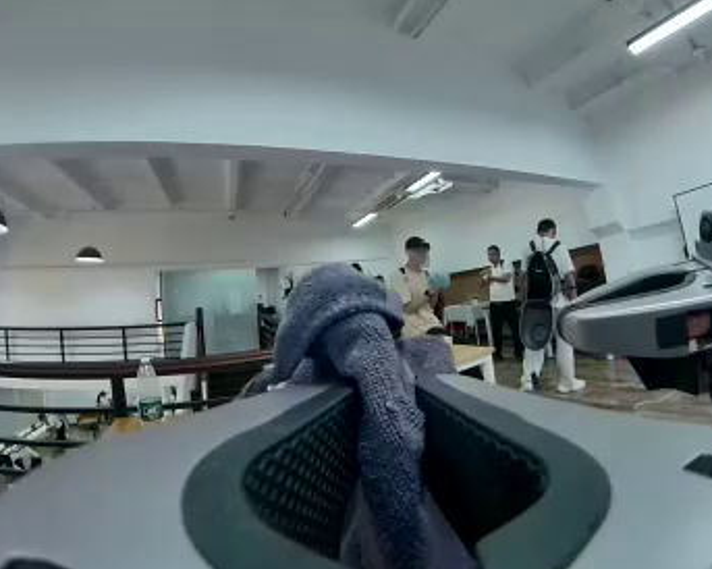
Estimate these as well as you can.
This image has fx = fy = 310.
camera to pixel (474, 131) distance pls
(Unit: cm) That's 236.2 cm.
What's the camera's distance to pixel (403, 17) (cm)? It's roughly 200.9 cm from the lens.
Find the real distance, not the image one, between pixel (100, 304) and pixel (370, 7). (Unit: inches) About 274.7 in apart.
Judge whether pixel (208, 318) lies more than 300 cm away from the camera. Yes
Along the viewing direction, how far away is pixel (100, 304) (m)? Close to 5.569 m.
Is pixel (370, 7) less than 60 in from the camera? No
